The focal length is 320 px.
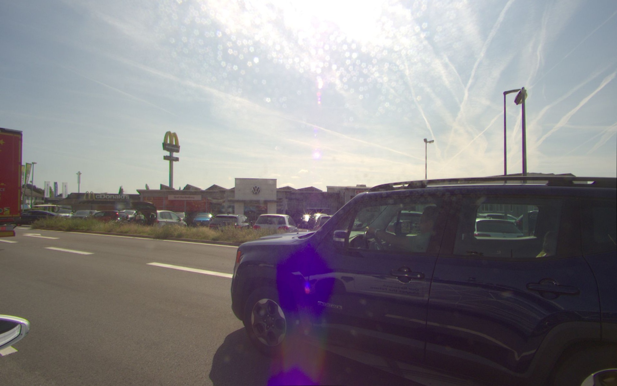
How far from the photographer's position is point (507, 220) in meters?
2.19

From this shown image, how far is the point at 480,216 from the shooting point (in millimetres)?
2180

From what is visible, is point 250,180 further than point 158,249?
Yes

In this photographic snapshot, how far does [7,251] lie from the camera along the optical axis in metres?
10.1

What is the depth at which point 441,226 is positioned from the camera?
2.68 m

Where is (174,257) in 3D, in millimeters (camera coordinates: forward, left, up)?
(8830, 3756, -1577)

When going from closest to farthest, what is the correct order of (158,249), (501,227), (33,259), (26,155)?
1. (501,227)
2. (33,259)
3. (158,249)
4. (26,155)

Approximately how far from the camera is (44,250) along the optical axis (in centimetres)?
1029

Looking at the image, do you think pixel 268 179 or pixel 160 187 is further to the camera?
pixel 160 187

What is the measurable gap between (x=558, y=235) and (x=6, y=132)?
14.9 meters

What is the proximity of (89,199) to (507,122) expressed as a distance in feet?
185

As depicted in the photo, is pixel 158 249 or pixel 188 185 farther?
pixel 188 185

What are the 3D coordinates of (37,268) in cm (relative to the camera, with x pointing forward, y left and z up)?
(737, 634, -155)

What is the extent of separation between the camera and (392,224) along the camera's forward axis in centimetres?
392

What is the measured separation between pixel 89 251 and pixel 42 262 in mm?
2026

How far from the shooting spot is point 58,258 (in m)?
8.69

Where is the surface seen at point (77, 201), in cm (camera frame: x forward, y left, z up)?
(4922, 3607, -33)

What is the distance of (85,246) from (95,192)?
4764cm

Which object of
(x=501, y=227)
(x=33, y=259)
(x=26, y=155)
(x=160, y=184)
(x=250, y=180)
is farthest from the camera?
(x=160, y=184)

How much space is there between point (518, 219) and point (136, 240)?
13.9 m

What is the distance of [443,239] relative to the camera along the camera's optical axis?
234 cm

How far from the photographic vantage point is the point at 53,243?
12115 millimetres

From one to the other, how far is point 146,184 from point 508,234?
135 feet
